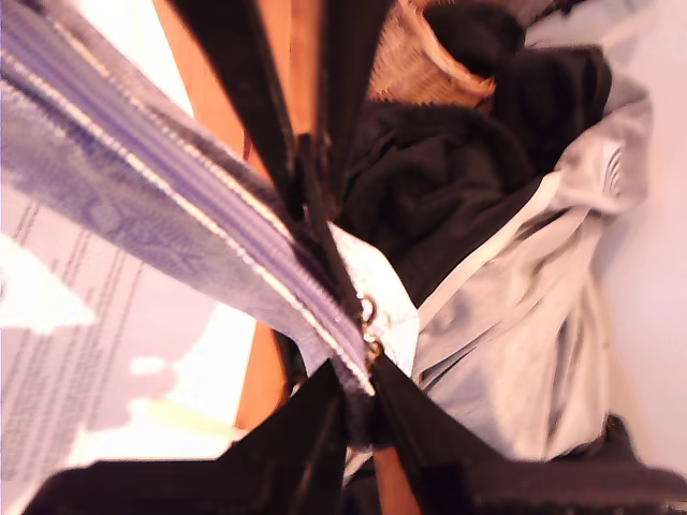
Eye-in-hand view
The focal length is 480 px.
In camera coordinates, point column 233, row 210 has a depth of 9.6 centimetres.
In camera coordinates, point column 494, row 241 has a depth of 42.4 centimetres.
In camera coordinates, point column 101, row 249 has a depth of 33.2 centimetres.
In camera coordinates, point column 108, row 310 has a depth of 32.6 centimetres.
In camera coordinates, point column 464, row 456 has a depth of 7.8 centimetres.
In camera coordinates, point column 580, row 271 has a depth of 47.5 centimetres.
